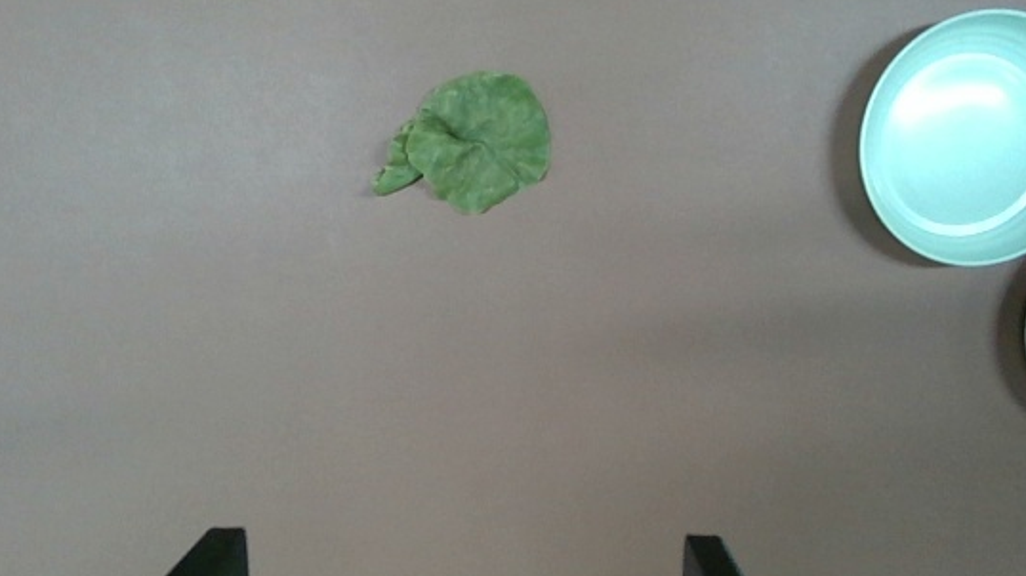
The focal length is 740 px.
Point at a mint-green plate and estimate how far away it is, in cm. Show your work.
Location: (984, 136)
Endpoints: (984, 10), (984, 264)
Size in the image = 264 − 10 = 254 px
True size ≈ 19.9 cm
Distance = focal length × true size ÷ size in the image = 740 × 19.9 ÷ 254 = 58.0 cm
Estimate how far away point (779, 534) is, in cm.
66.0
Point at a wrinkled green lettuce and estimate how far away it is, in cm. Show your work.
Location: (475, 140)
Endpoints: (404, 125), (547, 157)
Size in the image = √((547 − 404)² + (157 − 125)²) = 147 px
True size ≈ 11.7 cm
Distance = focal length × true size ÷ size in the image = 740 × 11.7 ÷ 147 = 58.9 cm
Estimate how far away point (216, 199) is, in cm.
60.1
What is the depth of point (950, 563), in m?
0.67
